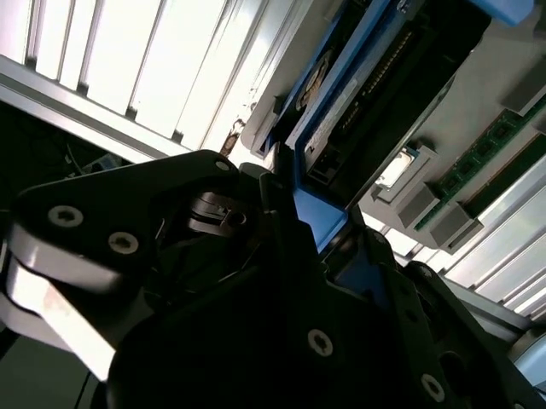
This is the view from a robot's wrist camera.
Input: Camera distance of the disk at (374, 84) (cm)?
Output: 11.8
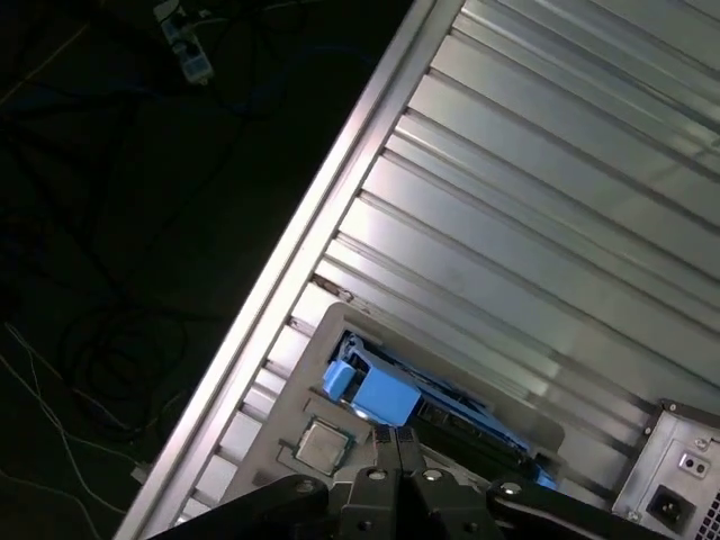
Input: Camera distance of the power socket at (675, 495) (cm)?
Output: 32.1
